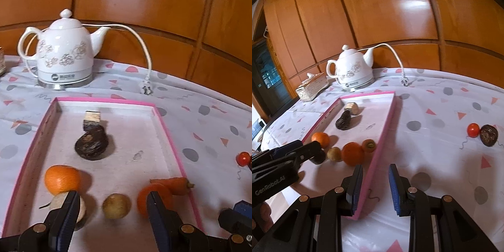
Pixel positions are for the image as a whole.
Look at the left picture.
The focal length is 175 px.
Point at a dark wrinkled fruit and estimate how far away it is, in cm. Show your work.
Location: (91, 144)
Edge pixels: (81, 156), (105, 132)
Apparent size = sqrt((105 - 81)**2 + (156 - 132)**2) = 34 px
Physical size ~ 4.5 cm
Depth = focal length * physical size / apparent size = 175 * 4.5 / 34 = 23.2 cm
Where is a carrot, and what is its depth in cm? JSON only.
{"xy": [171, 185], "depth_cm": 17.8}
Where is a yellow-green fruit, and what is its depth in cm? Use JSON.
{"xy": [116, 206], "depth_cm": 16.4}
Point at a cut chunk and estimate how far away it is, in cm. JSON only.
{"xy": [91, 117], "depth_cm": 25.9}
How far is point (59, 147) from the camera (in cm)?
24.4
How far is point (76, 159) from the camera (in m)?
0.232
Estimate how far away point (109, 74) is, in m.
0.484
